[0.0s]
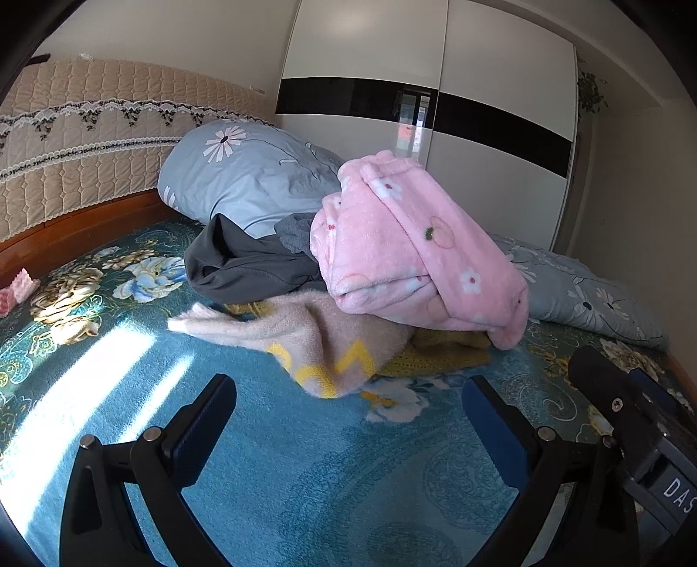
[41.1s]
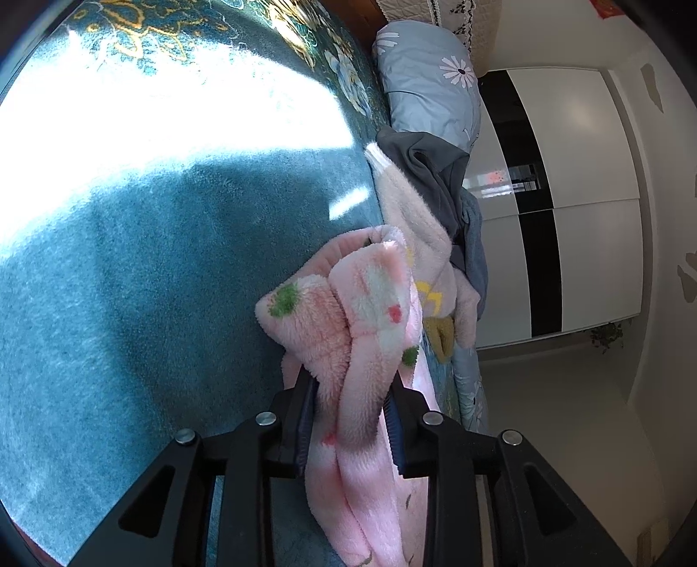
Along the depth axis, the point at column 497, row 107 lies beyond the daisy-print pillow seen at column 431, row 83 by 70.5cm.
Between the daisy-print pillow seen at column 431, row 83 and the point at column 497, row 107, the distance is 126.1cm.
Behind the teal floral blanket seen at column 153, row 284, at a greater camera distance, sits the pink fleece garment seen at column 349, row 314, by 3.2cm.
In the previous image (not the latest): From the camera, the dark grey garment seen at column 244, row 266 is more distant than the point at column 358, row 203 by 6.4cm.
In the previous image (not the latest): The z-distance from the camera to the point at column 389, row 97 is 135.1cm.
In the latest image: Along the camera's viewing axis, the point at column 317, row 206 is 20.1cm out.
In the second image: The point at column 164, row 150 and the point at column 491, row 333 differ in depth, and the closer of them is the point at column 164, row 150.
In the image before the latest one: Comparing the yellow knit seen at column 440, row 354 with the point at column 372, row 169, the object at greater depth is the yellow knit seen at column 440, row 354.
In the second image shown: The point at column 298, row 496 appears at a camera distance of 11.8cm.
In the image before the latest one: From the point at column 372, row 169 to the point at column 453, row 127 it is 158.9cm.
